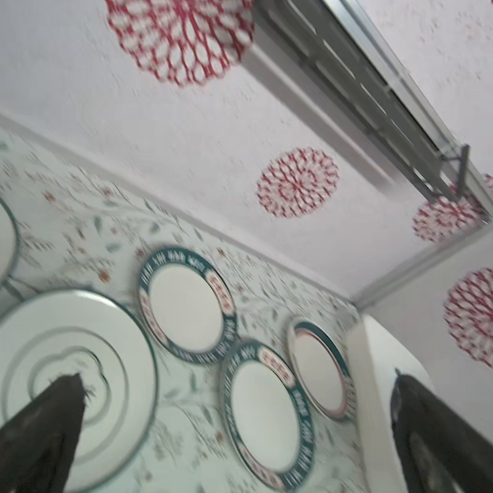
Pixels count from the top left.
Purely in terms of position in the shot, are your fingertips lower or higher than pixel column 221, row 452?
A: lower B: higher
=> B
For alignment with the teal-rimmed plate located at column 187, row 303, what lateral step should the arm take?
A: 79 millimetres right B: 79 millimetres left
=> B
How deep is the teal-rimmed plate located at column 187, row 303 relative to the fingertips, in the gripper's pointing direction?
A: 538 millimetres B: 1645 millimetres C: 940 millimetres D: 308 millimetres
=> D
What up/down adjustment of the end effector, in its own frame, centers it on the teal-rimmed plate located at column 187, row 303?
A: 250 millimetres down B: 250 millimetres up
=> A
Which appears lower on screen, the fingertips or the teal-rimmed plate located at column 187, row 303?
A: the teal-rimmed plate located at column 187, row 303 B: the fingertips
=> B
